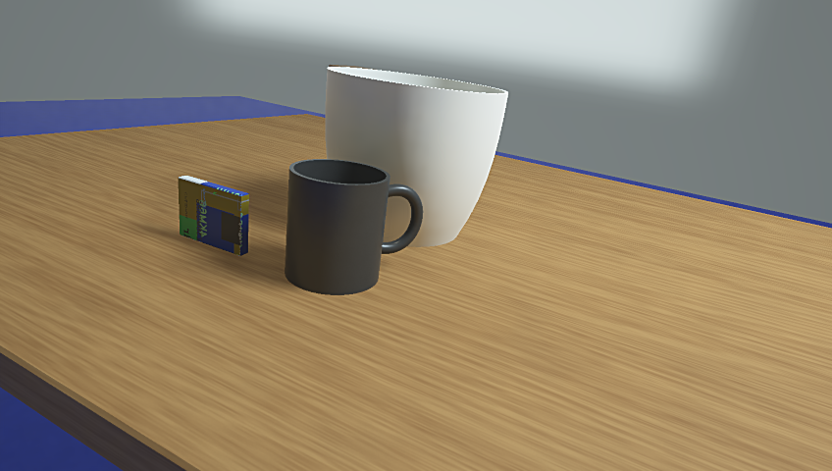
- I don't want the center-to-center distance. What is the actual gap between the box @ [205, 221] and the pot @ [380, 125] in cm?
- 9 cm.
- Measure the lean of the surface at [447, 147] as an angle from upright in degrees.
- 4°.
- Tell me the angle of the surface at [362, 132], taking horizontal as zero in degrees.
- 86°.
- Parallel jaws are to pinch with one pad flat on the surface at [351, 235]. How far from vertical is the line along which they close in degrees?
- 90°.
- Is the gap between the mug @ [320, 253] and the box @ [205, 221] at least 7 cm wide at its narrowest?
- No.
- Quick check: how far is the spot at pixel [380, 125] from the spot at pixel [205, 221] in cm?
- 17 cm.
